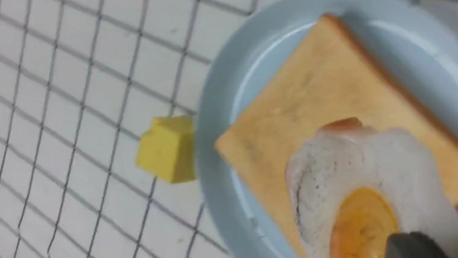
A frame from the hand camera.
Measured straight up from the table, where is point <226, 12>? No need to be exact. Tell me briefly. Relative to the table, the height of point <226, 12> is 0 in.
